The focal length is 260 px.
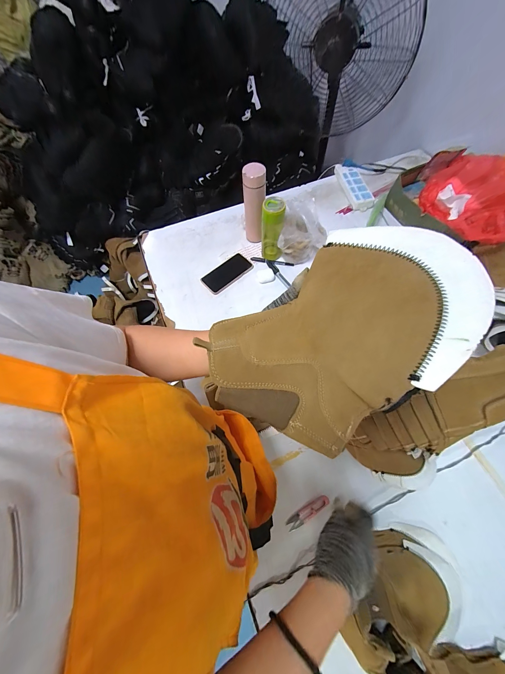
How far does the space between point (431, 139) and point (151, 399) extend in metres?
1.687

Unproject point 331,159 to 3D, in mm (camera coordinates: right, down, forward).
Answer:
(426, -955, 1376)

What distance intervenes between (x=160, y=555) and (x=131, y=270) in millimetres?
1675

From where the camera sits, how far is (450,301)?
21.7cm

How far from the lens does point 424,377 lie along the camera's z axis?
19.4 cm

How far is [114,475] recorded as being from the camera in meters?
0.185

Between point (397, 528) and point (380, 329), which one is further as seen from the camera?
point (397, 528)

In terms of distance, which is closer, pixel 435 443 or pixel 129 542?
pixel 129 542

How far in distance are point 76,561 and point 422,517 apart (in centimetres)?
66.0

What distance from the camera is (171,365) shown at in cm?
36.3

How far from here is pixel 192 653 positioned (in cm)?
18.7

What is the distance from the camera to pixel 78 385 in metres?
0.198

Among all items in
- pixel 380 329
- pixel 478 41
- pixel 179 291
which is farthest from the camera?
pixel 478 41

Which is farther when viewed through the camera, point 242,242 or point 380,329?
point 242,242

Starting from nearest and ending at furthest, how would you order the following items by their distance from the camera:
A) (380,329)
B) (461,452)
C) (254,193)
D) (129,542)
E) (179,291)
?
(129,542), (380,329), (461,452), (254,193), (179,291)

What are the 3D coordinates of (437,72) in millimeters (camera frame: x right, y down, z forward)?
(723, -1031, 997)

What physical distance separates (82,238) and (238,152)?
45.39 inches

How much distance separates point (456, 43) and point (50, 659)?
5.505 feet

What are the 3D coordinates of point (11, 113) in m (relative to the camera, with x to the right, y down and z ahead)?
(-1.292, -1.197, 1.367)

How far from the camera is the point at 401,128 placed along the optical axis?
1.190 metres

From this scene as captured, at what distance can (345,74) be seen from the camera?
1035 mm

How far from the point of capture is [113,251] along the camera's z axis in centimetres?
153.6

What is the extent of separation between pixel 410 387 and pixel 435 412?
247 millimetres
